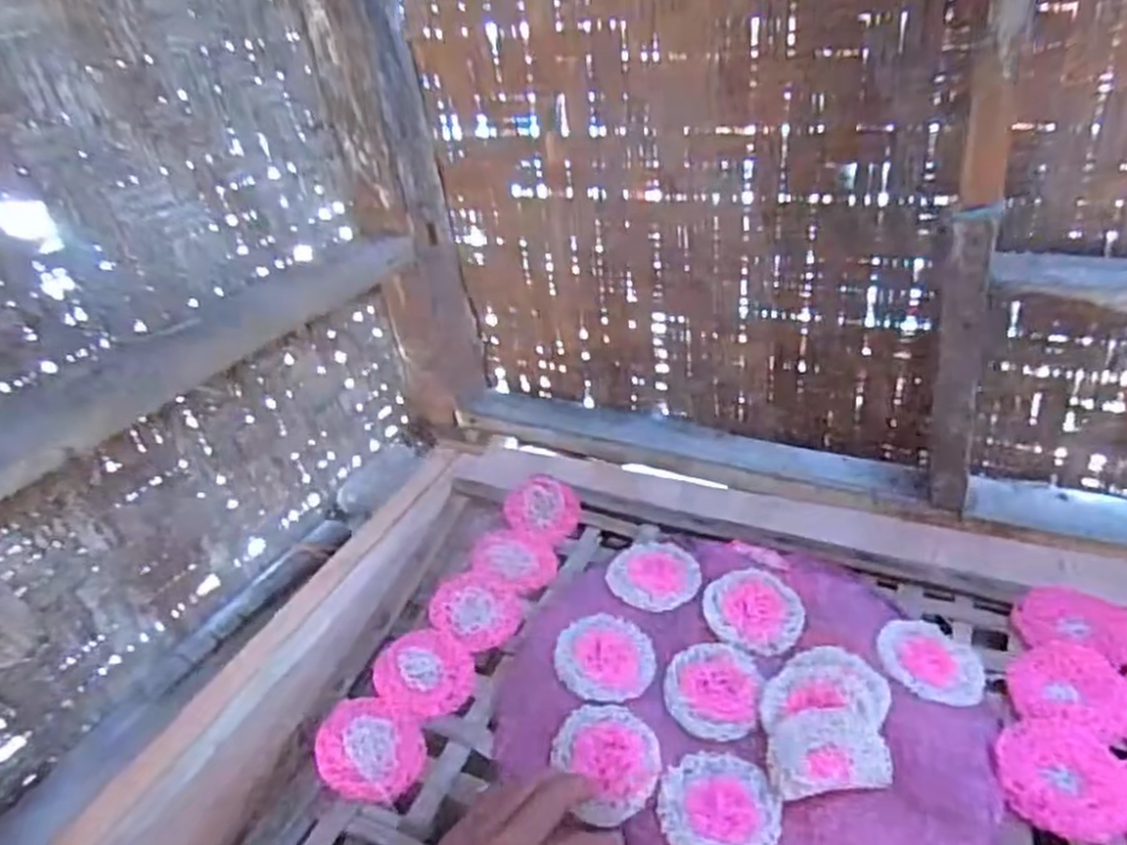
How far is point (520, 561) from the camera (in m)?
0.705
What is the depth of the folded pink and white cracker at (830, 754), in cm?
51.9
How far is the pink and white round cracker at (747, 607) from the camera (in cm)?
62.9
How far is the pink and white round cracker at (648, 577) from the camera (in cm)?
67.4
